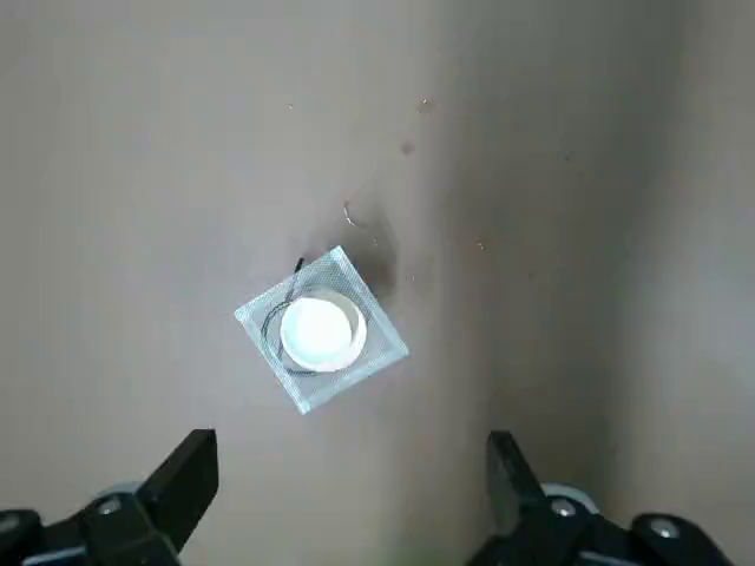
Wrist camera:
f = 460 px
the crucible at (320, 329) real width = 8 cm
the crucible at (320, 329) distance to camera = 43 cm
